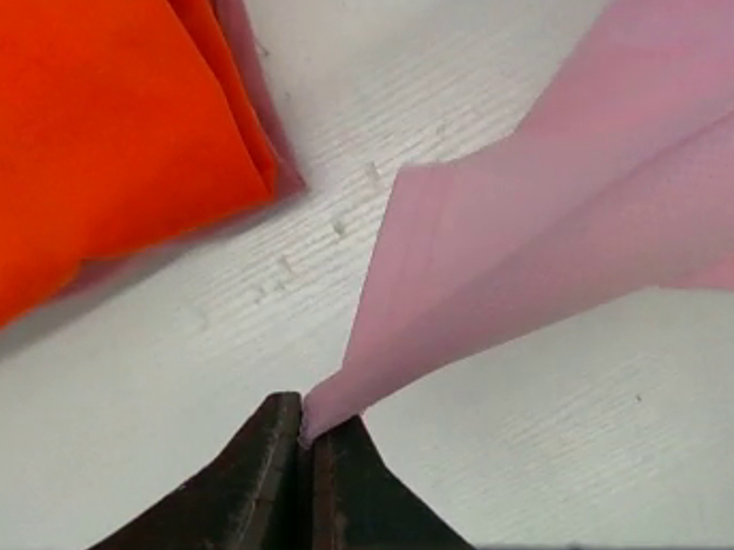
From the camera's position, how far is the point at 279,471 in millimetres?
103

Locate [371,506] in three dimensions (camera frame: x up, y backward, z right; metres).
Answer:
(-0.025, -0.091, 0.000)

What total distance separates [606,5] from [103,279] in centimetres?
25.7

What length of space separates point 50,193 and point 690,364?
27.6 centimetres

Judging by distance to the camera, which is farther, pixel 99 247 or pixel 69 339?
pixel 69 339

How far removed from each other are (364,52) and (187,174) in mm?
114

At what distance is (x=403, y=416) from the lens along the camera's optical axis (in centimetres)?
38.5

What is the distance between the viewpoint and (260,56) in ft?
1.251

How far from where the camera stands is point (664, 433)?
0.373m

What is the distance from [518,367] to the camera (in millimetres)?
379

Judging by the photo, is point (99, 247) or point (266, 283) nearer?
point (99, 247)

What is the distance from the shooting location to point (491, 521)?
0.383 m

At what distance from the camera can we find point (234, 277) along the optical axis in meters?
0.390

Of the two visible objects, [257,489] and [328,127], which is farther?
[328,127]

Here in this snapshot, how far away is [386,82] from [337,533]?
314 millimetres

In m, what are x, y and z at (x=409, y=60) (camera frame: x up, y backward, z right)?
(0.094, -0.375, 0.019)

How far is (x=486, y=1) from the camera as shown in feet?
1.216

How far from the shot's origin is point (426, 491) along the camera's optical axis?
0.386m

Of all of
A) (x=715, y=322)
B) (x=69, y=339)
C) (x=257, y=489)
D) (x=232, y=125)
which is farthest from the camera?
(x=69, y=339)

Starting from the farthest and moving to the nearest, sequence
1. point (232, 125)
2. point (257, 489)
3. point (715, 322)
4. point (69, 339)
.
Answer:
point (69, 339)
point (715, 322)
point (232, 125)
point (257, 489)

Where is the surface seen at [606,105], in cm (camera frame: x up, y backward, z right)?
(4.6, -23.1, 6.5)

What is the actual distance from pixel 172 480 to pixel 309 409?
29.0cm

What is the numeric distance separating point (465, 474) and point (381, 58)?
0.191 metres
